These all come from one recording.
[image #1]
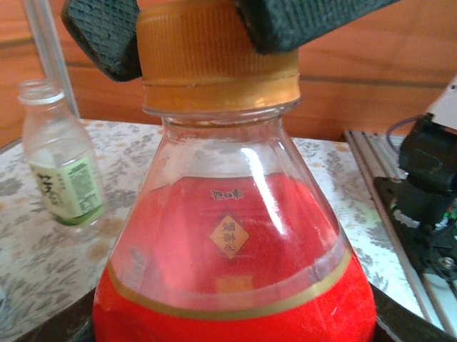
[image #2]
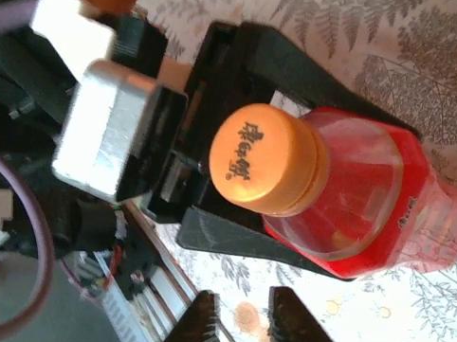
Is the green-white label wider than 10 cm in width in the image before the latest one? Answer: no
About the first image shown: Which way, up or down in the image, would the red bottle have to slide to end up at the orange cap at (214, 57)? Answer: up
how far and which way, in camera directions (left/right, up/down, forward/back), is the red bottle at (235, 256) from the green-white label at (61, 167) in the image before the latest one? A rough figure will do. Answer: right by 18 cm, down by 2 cm and back by 24 cm
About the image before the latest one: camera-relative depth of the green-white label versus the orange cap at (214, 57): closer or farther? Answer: farther
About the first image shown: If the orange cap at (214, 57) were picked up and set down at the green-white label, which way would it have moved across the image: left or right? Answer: left
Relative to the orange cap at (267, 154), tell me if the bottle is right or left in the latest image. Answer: right
